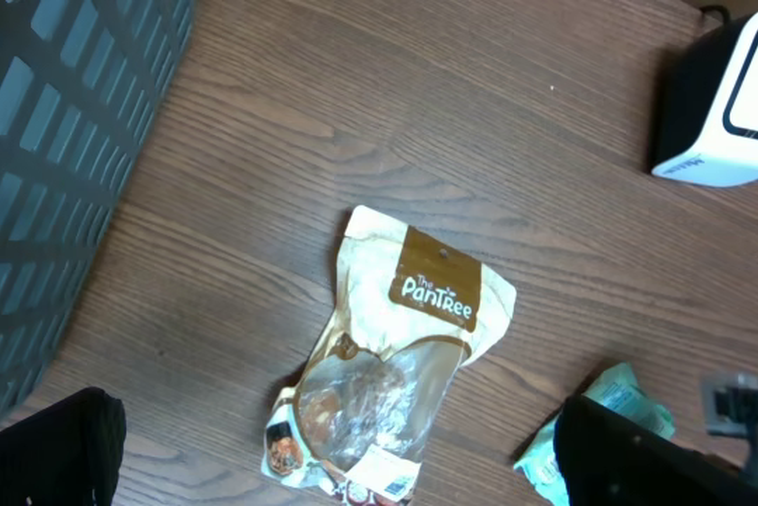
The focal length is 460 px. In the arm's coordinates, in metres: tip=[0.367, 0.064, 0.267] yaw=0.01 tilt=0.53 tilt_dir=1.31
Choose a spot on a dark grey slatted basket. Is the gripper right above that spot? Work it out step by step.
Dark grey slatted basket: at (27, 79)
Spot straight below the gripper: (283, 313)
Error right in the image ≈ -0.101 m
Error up in the image ≈ 0.100 m
Image right, in the arm's axes = (cos(yaw), sin(yaw)) = (cos(0.01), sin(0.01)) = (1.000, 0.010)
Image up, in the arm's axes = (-sin(yaw), cos(yaw)) = (-0.010, 1.000)
Move = error right · image right + error up · image up = -0.101 · (1.000, 0.010) + 0.100 · (-0.010, 1.000) = (-0.102, 0.099) m
New position = tip + move = (0.367, 0.064) + (-0.102, 0.099) = (0.265, 0.163) m
Distance to move = √((-0.102)² + 0.099²) = 0.142 m
Lined up (within 0.02 m)? 0.142 ≥ 0.02, so no
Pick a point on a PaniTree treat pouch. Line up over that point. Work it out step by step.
PaniTree treat pouch: at (426, 304)
Spot straight below the gripper: (283, 313)
Error right in the image ≈ 0.100 m
Error up in the image ≈ 0.010 m
Image right, in the arm's axes = (cos(yaw), sin(yaw)) = (cos(0.01), sin(0.01)) = (1.000, 0.010)
Image up, in the arm's axes = (-sin(yaw), cos(yaw)) = (-0.010, 1.000)
Move = error right · image right + error up · image up = 0.100 · (1.000, 0.010) + 0.010 · (-0.010, 1.000) = (0.100, 0.011) m
New position = tip + move = (0.367, 0.064) + (0.100, 0.011) = (0.467, 0.075) m
Distance to move = √(0.100² + 0.011²) = 0.101 m
Lined up already (within 0.02 m)? 0.101 ≥ 0.02, so no
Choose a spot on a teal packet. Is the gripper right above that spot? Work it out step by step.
Teal packet: at (612, 391)
Spot straight below the gripper: (283, 313)
Error right in the image ≈ 0.269 m
Error up in the image ≈ -0.064 m
Image right, in the arm's axes = (cos(yaw), sin(yaw)) = (cos(0.01), sin(0.01)) = (1.000, 0.010)
Image up, in the arm's axes = (-sin(yaw), cos(yaw)) = (-0.010, 1.000)
Move = error right · image right + error up · image up = 0.269 · (1.000, 0.010) + (-0.064) · (-0.010, 1.000) = (0.270, -0.061) m
New position = tip + move = (0.367, 0.064) + (0.270, -0.061) = (0.637, 0.003) m
Distance to move = √(0.270² + (-0.061)²) = 0.277 m
Lined up (within 0.02 m)? 0.277 ≥ 0.02, so no
